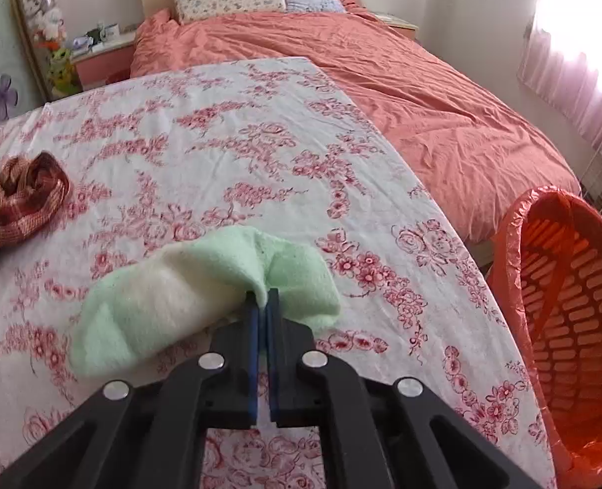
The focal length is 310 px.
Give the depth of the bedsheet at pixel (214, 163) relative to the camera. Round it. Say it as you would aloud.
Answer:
Seven inches.
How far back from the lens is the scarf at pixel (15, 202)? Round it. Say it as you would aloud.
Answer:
Five inches.
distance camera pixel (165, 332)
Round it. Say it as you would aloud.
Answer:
Four inches.
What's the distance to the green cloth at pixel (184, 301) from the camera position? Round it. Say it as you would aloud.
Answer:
Four inches.
